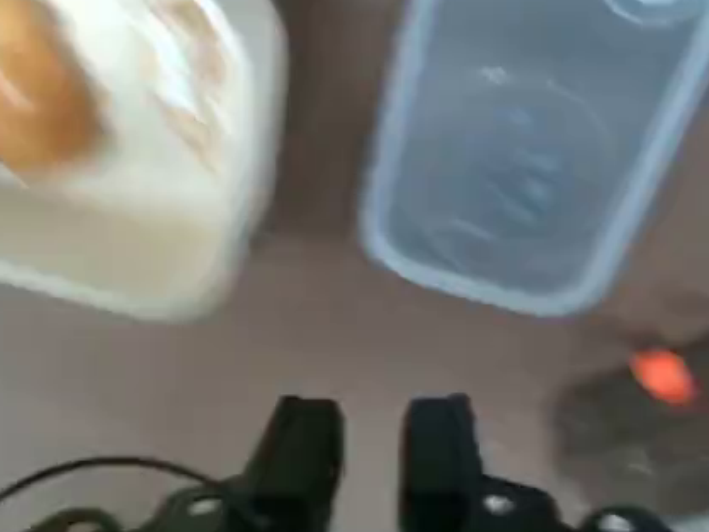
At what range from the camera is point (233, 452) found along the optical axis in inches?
16.11

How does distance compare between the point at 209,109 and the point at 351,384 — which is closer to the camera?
the point at 209,109

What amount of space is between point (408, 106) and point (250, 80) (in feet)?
0.34

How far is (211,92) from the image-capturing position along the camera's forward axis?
0.795 feet

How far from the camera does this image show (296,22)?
26.0cm

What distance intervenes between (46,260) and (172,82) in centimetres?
7.7

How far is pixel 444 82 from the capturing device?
0.26 m

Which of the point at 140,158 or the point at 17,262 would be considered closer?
the point at 17,262

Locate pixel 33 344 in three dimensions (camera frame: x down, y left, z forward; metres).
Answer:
(0.043, 0.181, 0.393)

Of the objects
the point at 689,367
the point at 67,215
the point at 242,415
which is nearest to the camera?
the point at 67,215

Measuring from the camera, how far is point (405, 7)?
247mm

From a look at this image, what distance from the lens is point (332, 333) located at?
1.126 feet

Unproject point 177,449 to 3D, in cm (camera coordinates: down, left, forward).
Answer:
(11.1, 10.6, 41.8)

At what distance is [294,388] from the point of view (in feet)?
1.21

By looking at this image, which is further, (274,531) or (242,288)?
(242,288)

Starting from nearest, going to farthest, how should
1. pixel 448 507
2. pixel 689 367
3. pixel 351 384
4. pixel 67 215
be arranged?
pixel 448 507 → pixel 67 215 → pixel 689 367 → pixel 351 384

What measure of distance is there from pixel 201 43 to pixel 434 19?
87 millimetres

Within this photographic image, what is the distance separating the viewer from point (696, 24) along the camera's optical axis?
0.23m

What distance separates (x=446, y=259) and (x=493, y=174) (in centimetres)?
4.8

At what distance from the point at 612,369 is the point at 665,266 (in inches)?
2.51

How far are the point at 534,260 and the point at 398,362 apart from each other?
9.3cm

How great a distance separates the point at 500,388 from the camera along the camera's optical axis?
339 mm

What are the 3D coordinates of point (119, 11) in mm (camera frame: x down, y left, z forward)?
(-92, 84, 238)
